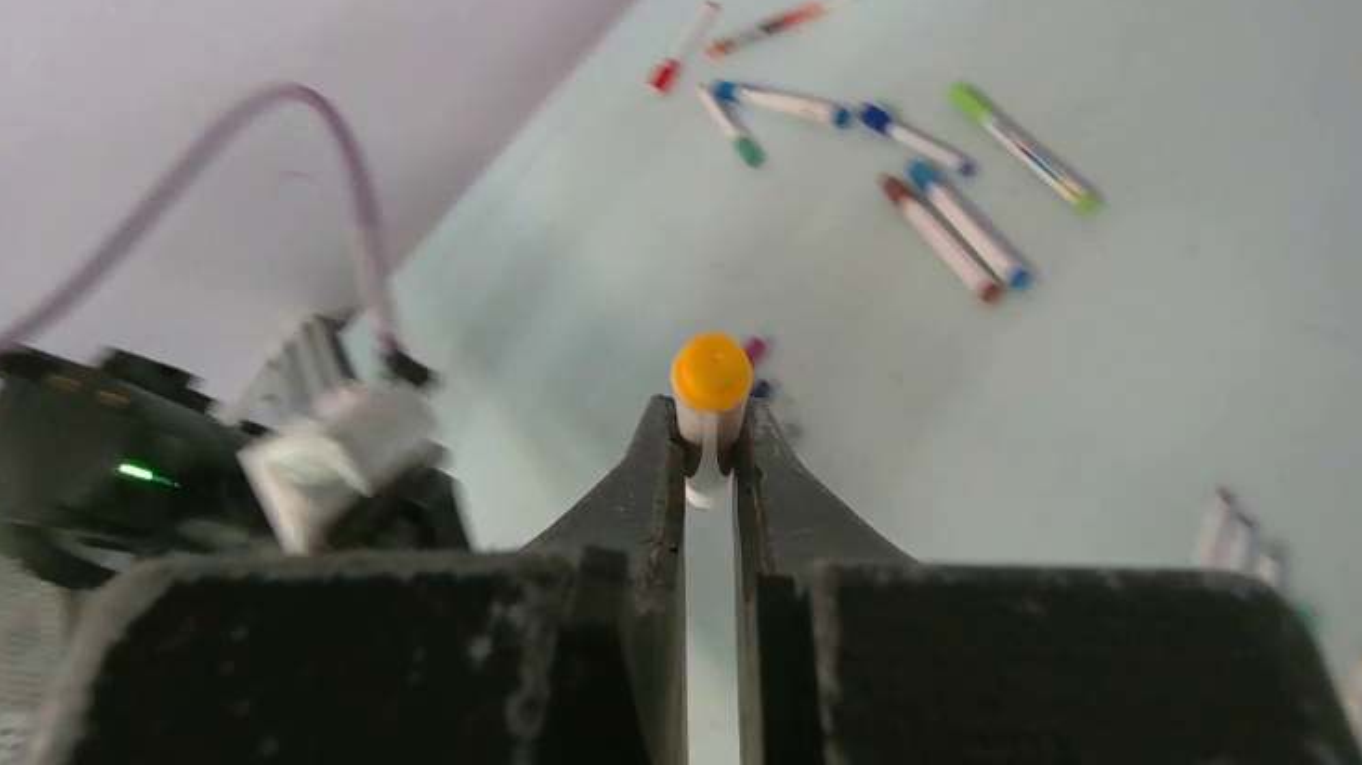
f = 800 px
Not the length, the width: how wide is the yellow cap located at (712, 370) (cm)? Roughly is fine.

1 cm

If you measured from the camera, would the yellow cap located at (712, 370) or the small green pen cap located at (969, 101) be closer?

the yellow cap

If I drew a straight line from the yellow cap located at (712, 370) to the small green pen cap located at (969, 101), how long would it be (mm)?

474 mm

